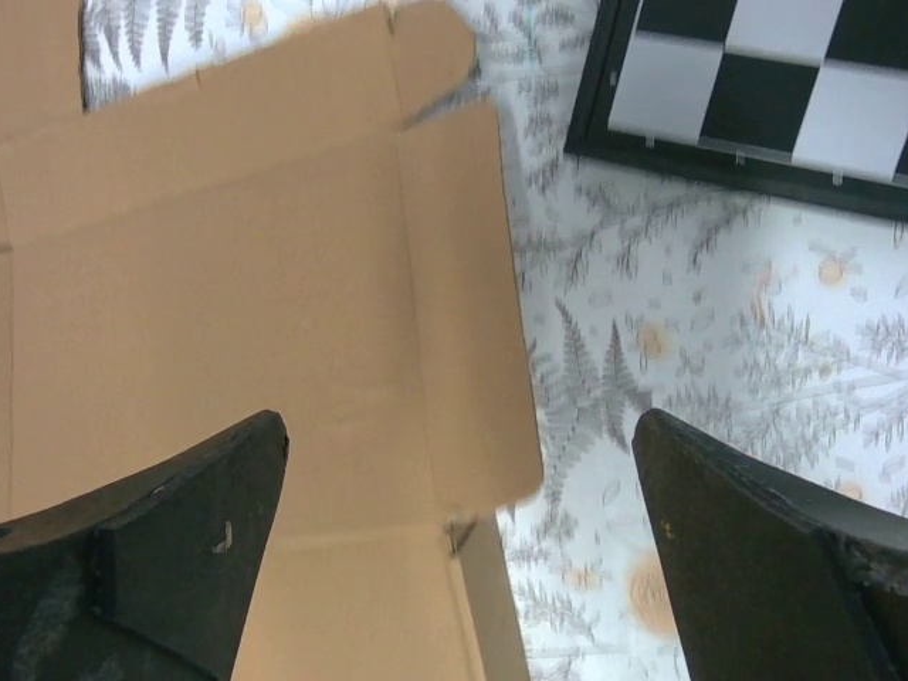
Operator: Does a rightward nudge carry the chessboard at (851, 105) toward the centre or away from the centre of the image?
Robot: away from the centre
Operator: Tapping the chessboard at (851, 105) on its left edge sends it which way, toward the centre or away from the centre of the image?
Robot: away from the centre
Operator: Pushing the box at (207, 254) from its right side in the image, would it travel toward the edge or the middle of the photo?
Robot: the edge
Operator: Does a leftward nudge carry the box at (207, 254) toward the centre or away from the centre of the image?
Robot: away from the centre
